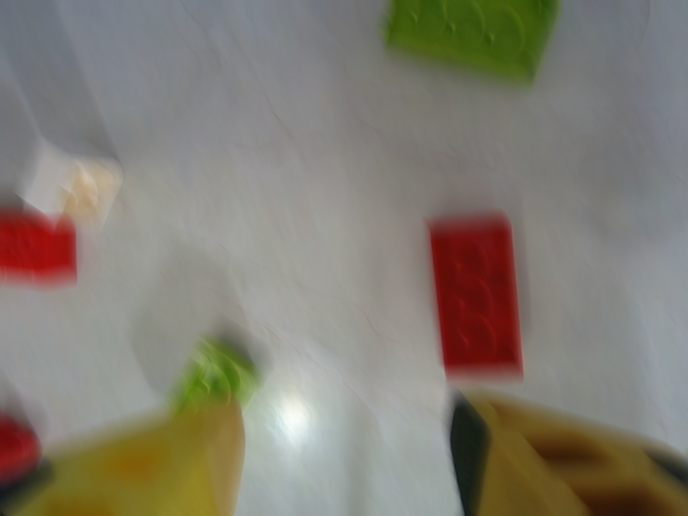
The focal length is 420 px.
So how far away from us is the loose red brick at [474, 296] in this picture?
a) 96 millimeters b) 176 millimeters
b) 176 millimeters
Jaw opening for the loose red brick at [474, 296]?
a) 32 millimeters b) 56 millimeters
a) 32 millimeters
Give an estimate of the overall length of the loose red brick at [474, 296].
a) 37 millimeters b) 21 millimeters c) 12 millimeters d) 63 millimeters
d) 63 millimeters
